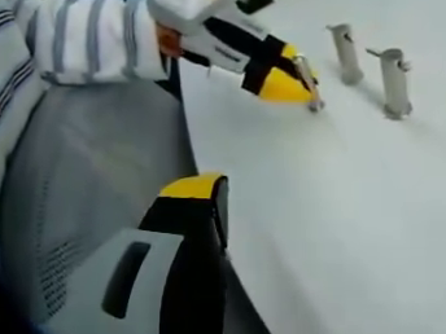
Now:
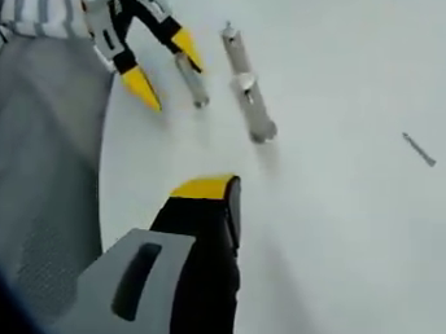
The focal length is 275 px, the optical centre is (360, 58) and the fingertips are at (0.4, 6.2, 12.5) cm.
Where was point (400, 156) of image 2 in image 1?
out of view
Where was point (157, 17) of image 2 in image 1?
[257, 36]
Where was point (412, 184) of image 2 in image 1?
out of view
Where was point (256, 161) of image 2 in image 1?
[401, 133]
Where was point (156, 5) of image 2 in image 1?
[250, 26]
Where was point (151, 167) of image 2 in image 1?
[291, 172]
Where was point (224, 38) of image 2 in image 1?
[337, 35]
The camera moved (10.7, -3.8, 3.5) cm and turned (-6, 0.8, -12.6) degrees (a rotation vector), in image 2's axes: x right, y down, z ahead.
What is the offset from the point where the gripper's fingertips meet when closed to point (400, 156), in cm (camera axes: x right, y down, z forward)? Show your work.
In image 1: out of view, so can't triangulate
Depth by eye ≈ 21.3 cm
Right of the camera ≈ 3.3 cm
Down from the camera ≈ 8.1 cm
From the fingertips = (right, down, depth) - fingertips = (3.3, 8.1, 21.3) - (0.4, 6.2, 12.5) = (2.9, 1.9, 8.8) cm
If I closed now, would that point be between the fingertips? no
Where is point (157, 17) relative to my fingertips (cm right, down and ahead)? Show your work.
In image 1: (257, 36)
Lens distortion: too large to triangulate
Depth by eye ≈ 22.5 cm
Right of the camera ≈ -20.9 cm
Down from the camera ≈ -4.2 cm
From the fingertips = (right, down, depth) - fingertips = (-20.9, -4.2, 22.5) - (0.4, 6.2, 12.5) = (-21.3, -10.4, 10.0) cm
If I closed now, would that point be between the fingertips? no
